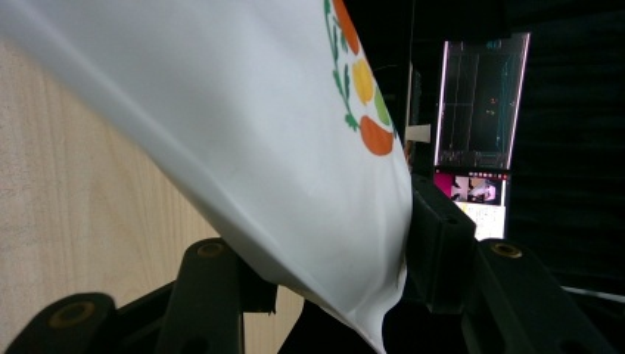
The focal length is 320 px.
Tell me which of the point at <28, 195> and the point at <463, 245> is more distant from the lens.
point at <28, 195>
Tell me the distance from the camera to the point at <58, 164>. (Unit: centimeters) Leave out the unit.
16.2
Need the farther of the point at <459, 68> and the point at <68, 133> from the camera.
point at <459, 68>
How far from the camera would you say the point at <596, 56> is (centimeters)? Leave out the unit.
173.5
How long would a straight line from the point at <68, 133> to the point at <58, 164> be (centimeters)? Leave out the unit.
1.7
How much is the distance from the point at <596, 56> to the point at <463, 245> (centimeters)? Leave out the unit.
234.4
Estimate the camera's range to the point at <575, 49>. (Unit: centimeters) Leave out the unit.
176.2
